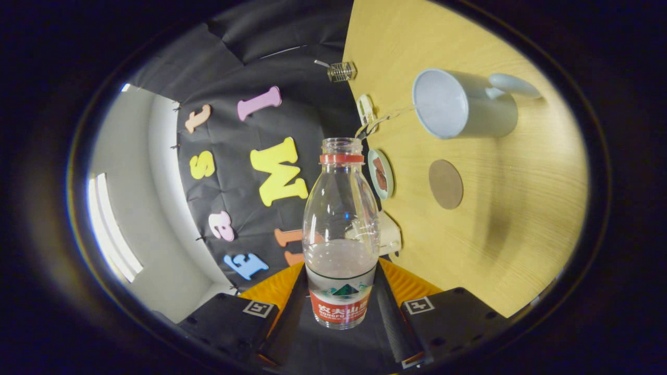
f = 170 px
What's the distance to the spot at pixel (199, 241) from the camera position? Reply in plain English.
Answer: The camera's distance to the spot at pixel (199, 241) comes out to 45.3 inches.
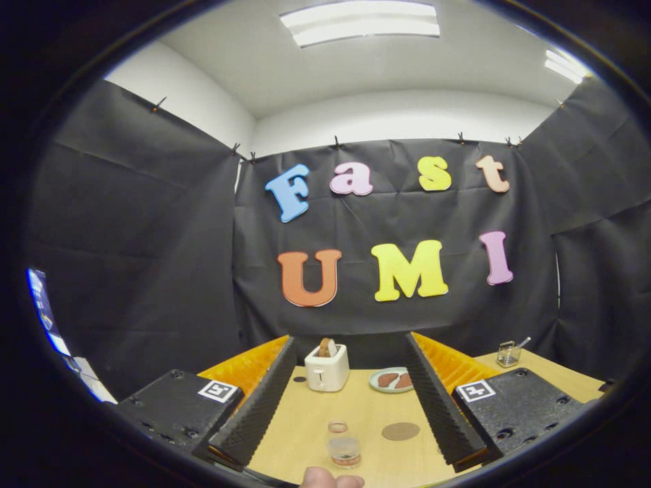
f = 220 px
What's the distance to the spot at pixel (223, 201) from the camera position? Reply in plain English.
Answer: The camera's distance to the spot at pixel (223, 201) comes out to 45.7 inches.
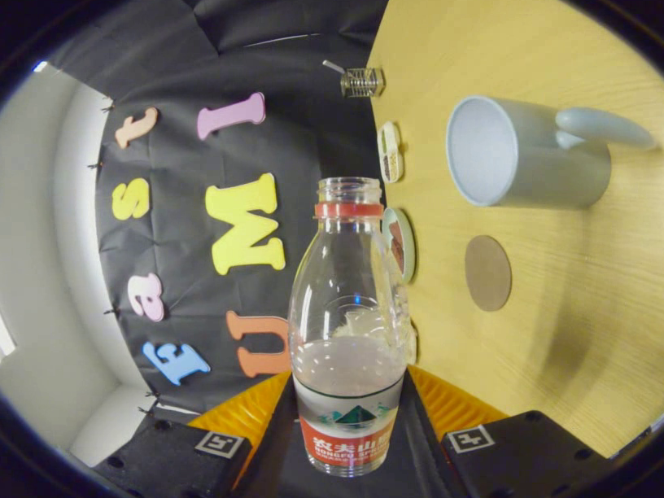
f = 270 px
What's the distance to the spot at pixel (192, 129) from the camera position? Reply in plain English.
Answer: The camera's distance to the spot at pixel (192, 129) comes out to 34.7 inches.
